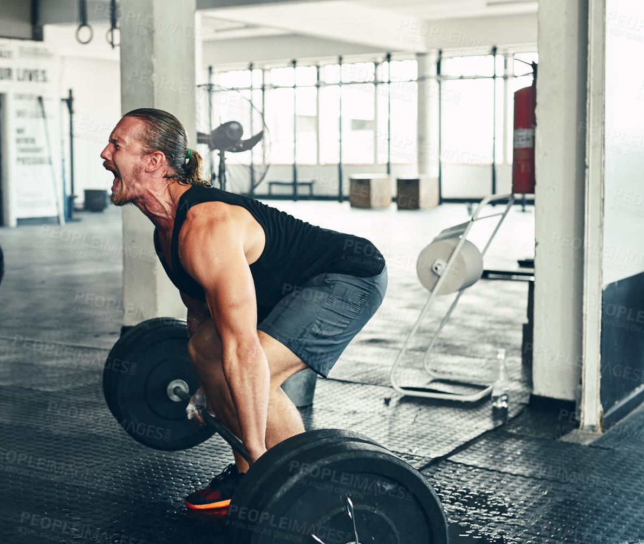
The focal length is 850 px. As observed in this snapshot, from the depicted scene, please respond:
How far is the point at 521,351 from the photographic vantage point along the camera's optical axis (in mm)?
4270

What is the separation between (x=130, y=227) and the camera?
4.17 meters

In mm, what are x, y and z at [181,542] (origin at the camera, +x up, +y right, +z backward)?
(-681, -354, -2156)

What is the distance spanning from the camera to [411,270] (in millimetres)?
7440

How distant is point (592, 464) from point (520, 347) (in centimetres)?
184

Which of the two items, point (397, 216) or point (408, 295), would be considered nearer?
point (408, 295)

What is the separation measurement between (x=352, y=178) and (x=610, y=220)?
1238cm

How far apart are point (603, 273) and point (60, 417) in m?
2.06

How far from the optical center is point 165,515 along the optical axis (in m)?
2.32

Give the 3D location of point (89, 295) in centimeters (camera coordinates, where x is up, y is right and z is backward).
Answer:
(-16, -168, -609)

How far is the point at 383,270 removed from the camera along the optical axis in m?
2.18

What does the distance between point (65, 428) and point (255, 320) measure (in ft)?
5.22

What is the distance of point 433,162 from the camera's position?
1586 centimetres

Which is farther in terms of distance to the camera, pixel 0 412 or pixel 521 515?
pixel 0 412

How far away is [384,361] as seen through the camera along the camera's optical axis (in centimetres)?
424

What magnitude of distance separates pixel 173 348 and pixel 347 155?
15.3m

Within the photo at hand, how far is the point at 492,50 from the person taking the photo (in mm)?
15146

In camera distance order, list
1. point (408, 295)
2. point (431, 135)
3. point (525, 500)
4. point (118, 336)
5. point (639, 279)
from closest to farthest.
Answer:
point (525, 500), point (639, 279), point (118, 336), point (408, 295), point (431, 135)

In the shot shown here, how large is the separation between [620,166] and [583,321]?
1.85ft

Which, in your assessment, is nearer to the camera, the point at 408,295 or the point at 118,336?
the point at 118,336

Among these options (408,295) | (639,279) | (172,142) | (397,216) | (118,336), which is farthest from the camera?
(397,216)

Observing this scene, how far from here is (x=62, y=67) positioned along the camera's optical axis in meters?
13.3

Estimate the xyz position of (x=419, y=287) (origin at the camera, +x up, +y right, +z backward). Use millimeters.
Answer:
(-124, 761, -6612)
